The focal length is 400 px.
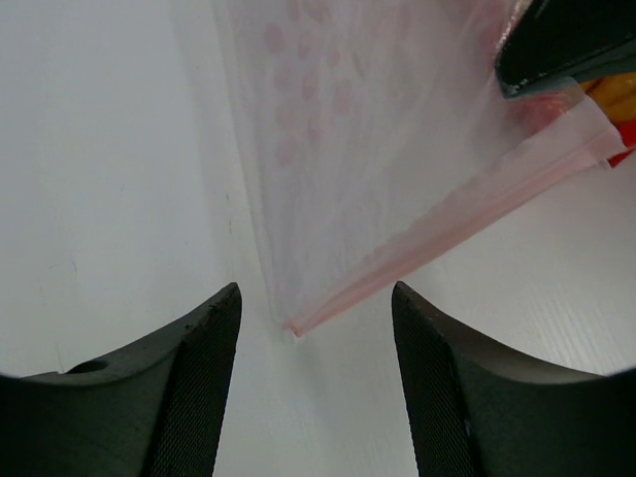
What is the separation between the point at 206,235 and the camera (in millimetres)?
355

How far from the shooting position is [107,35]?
1.422ft

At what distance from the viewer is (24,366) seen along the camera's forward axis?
35.7cm

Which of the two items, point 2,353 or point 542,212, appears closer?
point 542,212

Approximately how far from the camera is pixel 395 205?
1.077 feet

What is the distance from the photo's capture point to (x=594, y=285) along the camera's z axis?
0.939ft

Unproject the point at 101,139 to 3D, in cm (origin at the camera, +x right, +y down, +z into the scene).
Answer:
(-21.9, -10.0, 40.2)

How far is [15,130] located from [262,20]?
28.9cm

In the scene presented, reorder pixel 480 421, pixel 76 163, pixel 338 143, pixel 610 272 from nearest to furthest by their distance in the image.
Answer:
pixel 480 421 < pixel 610 272 < pixel 338 143 < pixel 76 163

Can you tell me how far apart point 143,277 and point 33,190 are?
16.3cm

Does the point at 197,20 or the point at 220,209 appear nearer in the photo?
the point at 220,209

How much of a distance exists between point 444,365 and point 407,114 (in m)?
0.294

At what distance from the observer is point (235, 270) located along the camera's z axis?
0.341 meters

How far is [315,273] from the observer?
328 millimetres

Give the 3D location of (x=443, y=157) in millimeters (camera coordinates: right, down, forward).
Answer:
(103, -68, 329)

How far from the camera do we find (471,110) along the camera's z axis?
1.084 ft

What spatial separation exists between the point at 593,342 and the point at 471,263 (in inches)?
3.85

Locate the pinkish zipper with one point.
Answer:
(450, 205)
